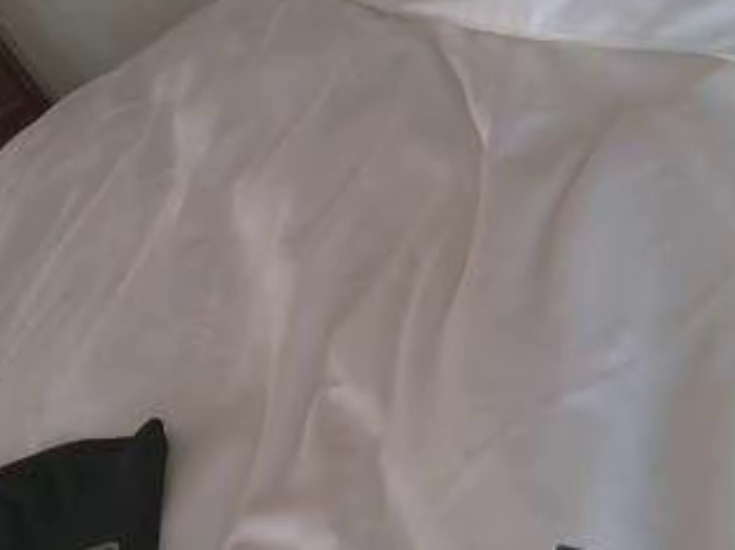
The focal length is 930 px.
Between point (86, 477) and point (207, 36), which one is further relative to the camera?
point (207, 36)

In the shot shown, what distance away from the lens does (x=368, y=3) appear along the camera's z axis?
107.5 centimetres

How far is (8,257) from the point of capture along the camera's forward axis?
1.00 metres

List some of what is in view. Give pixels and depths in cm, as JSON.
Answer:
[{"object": "shirt", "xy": [1, 536], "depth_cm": 54.6}]

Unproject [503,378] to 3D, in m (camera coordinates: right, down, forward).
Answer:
(0.062, 0.048, 0.432)

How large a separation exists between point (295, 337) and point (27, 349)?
0.982ft

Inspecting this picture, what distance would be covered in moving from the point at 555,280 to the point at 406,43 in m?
0.48

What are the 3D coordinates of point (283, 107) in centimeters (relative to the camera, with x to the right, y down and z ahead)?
(-8.0, -15.7, 88.7)

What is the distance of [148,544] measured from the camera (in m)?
0.48

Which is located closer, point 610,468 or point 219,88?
point 610,468

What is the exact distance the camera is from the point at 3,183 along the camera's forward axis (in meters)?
1.25

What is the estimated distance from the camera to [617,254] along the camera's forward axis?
0.46m

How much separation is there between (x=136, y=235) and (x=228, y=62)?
0.34m

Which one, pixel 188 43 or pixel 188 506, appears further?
pixel 188 43

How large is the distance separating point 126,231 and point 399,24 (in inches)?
13.57

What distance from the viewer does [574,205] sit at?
51.2 centimetres

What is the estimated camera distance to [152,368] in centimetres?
63.5

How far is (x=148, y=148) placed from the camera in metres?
1.05
